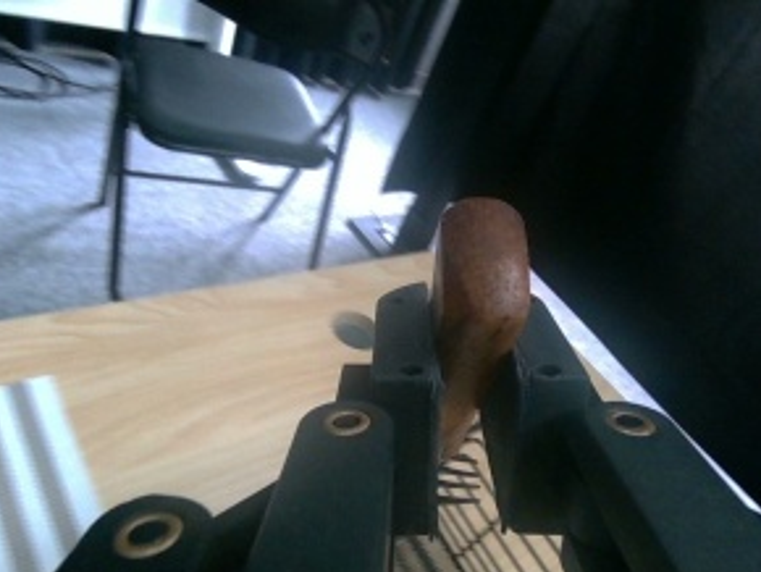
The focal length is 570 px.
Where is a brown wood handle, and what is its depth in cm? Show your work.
Location: (481, 282)
Edge pixels: (436, 327), (523, 327)
Apparent size = 523 - 436 = 87 px
Actual size ≈ 1.3 cm
Depth = focal length · actual size / apparent size = 570 · 1.3 / 87 = 8.5 cm
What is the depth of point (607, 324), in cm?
148.2
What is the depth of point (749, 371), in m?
1.247
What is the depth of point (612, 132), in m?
1.409
